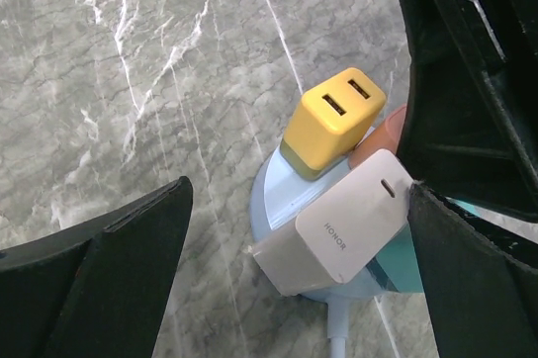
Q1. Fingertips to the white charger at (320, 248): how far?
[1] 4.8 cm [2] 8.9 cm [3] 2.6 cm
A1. 3

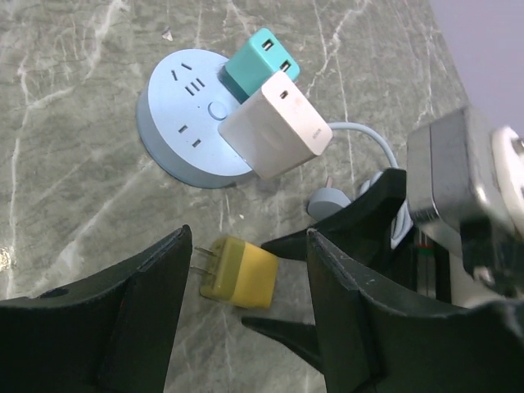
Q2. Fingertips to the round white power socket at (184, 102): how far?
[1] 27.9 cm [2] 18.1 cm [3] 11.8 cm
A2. 3

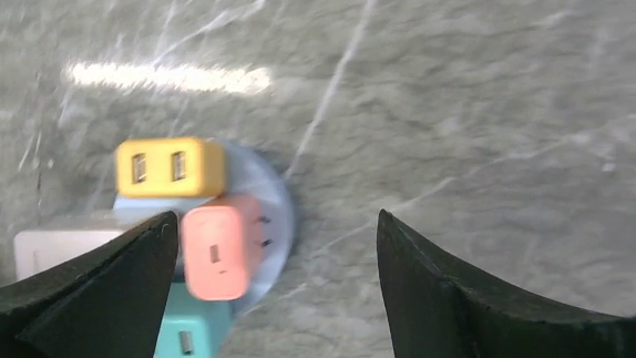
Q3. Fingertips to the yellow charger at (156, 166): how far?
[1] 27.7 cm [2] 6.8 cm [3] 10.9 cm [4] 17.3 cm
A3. 2

